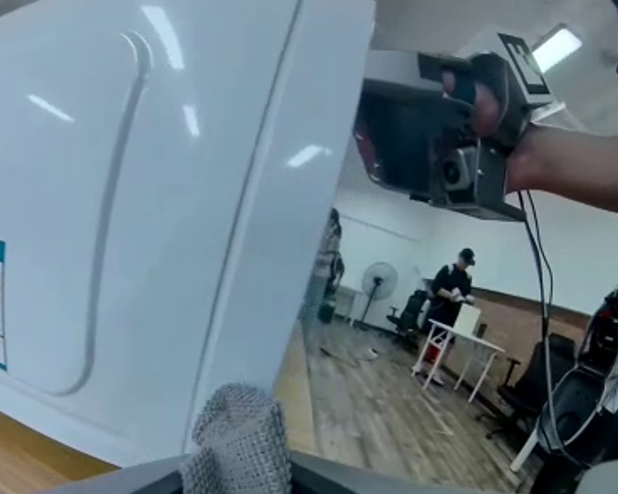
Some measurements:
The camera is separated from pixel (x=452, y=310) by 3.18 meters.
Looking at pixel (x=462, y=370) and pixel (x=387, y=459), what sits nearer the lens is pixel (x=387, y=459).
From the viewpoint of this photo, pixel (x=437, y=471) is 1.23 meters away.
A string stretched from pixel (x=462, y=370) to pixel (x=385, y=419) would measure 2.24 meters.
Pixel (x=457, y=358) is at a depth of 3.58 meters.
Along the camera's viewing axis, pixel (x=385, y=419) is 1.74 meters out.
